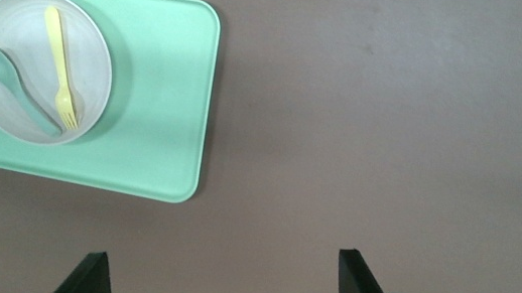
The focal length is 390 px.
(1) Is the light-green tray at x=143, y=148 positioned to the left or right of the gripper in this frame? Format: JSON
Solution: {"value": "left"}
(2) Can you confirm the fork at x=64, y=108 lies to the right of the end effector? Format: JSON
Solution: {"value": false}
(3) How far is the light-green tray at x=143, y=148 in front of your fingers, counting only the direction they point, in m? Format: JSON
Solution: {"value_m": 0.358}
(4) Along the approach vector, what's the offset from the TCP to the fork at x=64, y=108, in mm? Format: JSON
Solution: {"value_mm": 360}
